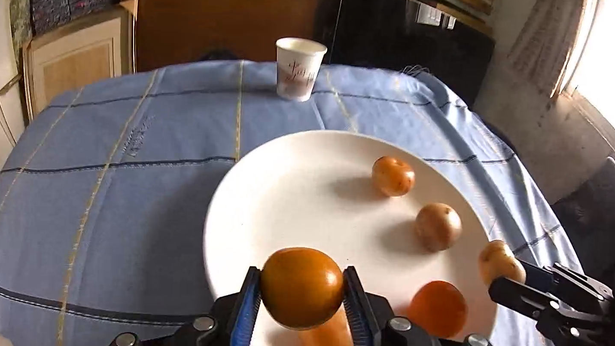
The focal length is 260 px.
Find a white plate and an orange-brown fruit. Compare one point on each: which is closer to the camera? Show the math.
White plate: pixel (303, 188), depth: about 25.1 cm
Orange-brown fruit: pixel (301, 282), depth: about 10.8 cm
Depths: 10.8 < 25.1
Closer to the camera: orange-brown fruit
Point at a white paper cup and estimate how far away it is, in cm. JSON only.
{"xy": [299, 56], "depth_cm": 31.4}
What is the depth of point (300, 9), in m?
0.89
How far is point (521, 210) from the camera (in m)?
0.31
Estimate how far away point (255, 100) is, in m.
0.36
